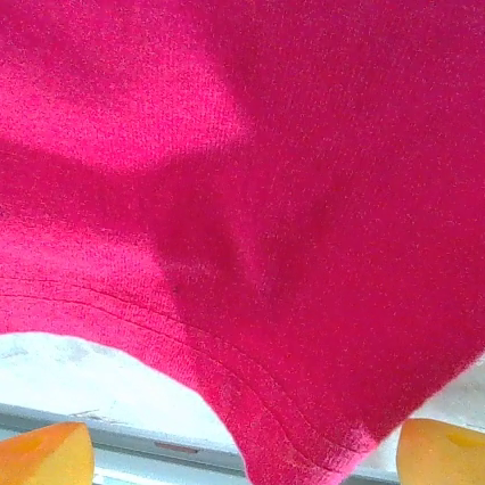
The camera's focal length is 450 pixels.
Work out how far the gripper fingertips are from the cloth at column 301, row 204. Around 2.0 inches to the cloth at column 301, row 204.
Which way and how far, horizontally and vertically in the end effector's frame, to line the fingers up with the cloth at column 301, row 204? Move 0.4 inches to the right and 1.9 inches up.
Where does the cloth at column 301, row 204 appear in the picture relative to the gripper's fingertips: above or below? In the picture, the cloth at column 301, row 204 is above the gripper's fingertips.
